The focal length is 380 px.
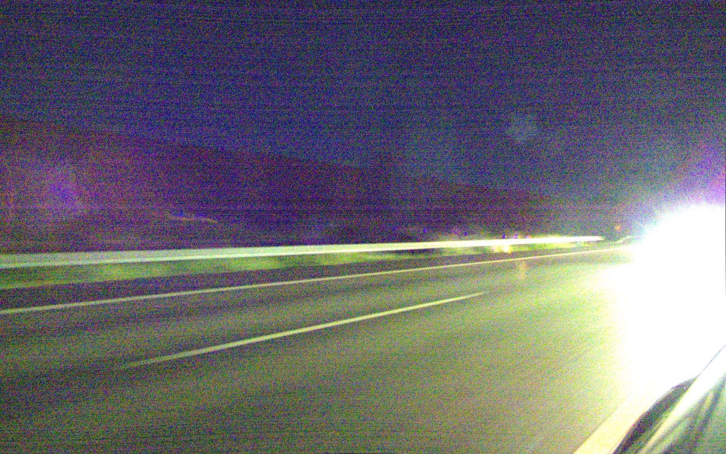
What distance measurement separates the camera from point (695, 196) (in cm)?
7398

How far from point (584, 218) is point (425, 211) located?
98.5 feet

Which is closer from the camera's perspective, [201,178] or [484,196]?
[201,178]

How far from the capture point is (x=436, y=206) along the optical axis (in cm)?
2769

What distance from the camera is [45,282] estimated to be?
9196mm

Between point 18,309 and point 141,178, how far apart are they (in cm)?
991

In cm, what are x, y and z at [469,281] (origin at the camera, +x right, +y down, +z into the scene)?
(298, 152, 1007)

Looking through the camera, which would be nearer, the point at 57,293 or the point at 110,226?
the point at 57,293

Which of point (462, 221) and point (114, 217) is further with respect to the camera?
point (462, 221)

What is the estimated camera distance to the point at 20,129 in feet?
42.3

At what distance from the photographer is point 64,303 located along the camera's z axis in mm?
6858

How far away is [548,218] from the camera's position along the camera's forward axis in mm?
39913

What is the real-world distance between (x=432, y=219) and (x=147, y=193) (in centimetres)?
1850

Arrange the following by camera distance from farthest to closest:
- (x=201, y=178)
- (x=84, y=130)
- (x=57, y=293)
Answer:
(x=201, y=178) > (x=84, y=130) > (x=57, y=293)

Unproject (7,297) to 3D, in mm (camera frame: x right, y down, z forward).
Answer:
(-6809, 1399, 7291)

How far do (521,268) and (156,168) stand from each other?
48.9 ft

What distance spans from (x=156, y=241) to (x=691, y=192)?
301ft

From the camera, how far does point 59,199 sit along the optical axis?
44.6 feet

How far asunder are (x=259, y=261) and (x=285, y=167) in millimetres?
7650

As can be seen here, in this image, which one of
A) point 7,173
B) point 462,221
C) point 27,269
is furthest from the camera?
point 462,221

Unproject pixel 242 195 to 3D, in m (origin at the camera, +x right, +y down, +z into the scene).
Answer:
(-5.56, -1.27, 18.08)

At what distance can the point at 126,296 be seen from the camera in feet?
24.7

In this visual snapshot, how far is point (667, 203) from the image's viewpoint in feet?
240
